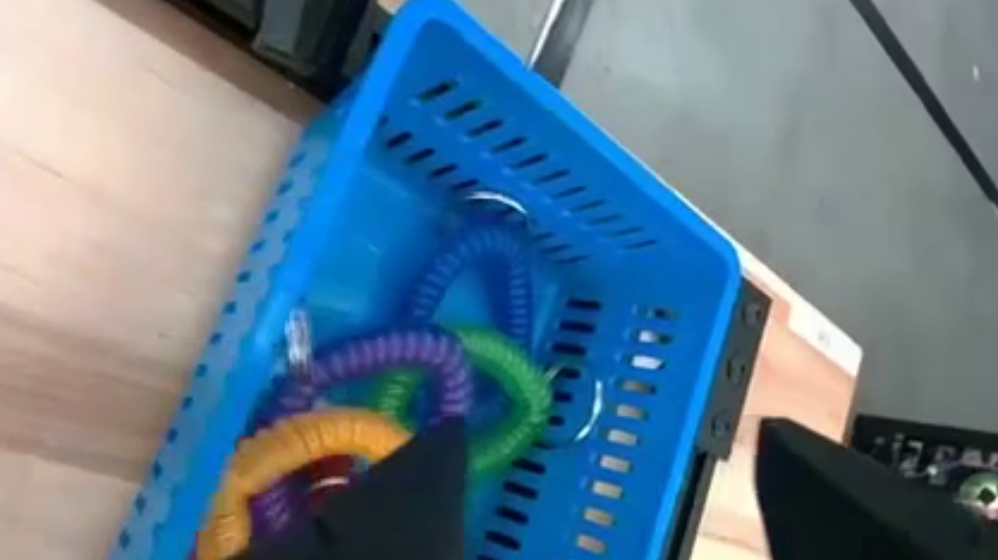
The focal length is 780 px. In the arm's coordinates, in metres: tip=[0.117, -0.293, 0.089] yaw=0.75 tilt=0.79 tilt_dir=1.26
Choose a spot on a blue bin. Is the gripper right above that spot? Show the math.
Blue bin: at (453, 128)
Where the gripper would land: (352, 402)
Offset right in the picture: about 0.020 m
Offset up in the picture: about 0.061 m
Picture right, in the arm's axes = (cos(yaw), sin(yaw)) = (cos(0.75), sin(0.75)) = (0.732, 0.682)
Picture up, in the arm's axes = (-sin(yaw), cos(yaw)) = (-0.682, 0.732)
Move = offset right * picture right + offset up * picture up = 0.020 * (0.732, 0.682) + 0.061 * (-0.682, 0.732) = (-0.027, 0.058) m
Goal = tip + move = (0.117, -0.293) + (-0.027, 0.058) = (0.090, -0.235) m
Distance to move = sqrt((-0.027)^2 + 0.058^2) = 0.064 m
Lined up (within 0.02 m)? 0.064 >= 0.02, so no
